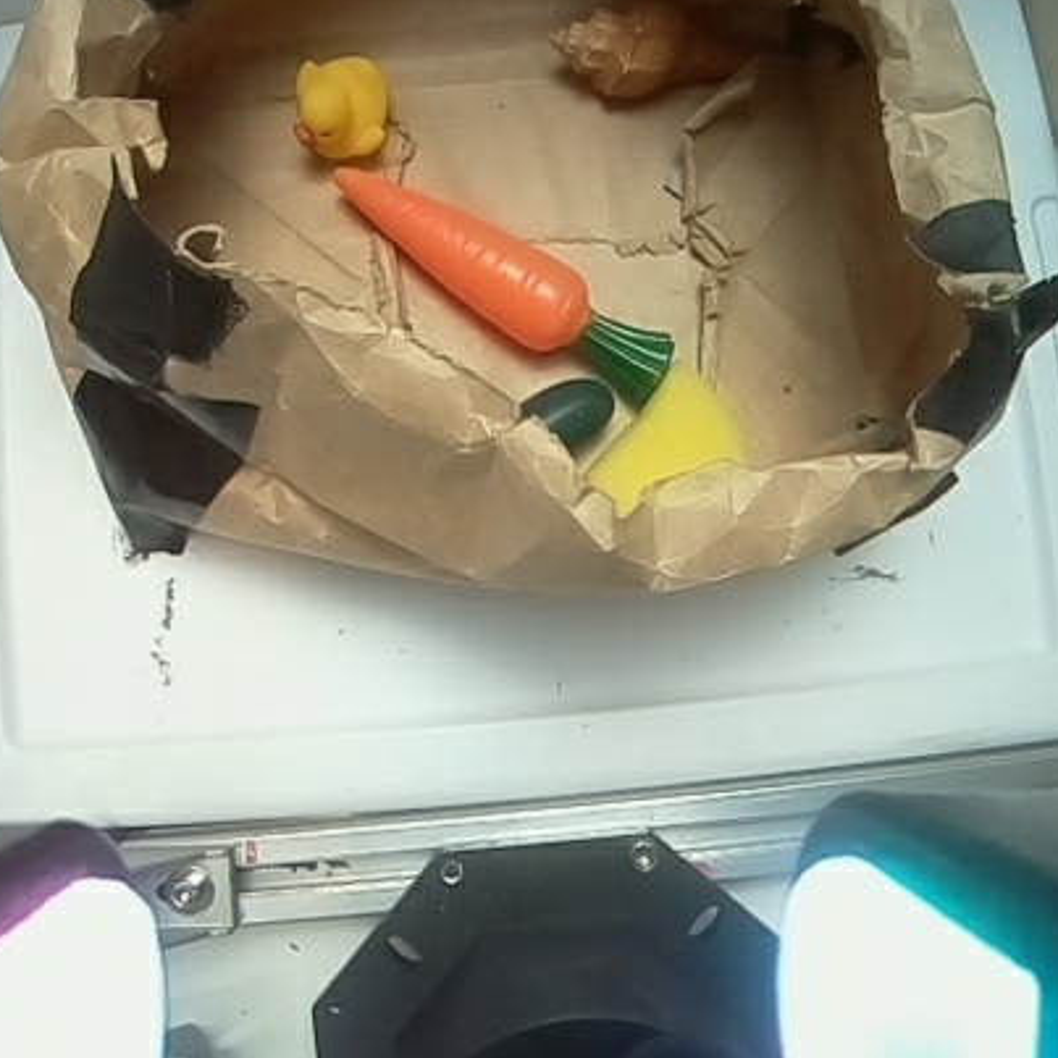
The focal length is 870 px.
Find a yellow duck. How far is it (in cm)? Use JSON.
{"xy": [337, 103], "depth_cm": 28.1}
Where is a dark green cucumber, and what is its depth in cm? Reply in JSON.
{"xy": [568, 405], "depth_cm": 27.9}
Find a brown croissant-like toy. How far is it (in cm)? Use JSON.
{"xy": [639, 43], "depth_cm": 27.7}
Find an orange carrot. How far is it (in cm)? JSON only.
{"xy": [463, 258], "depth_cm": 28.0}
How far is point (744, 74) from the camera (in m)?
0.288
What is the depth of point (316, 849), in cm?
28.4
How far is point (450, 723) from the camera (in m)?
0.285
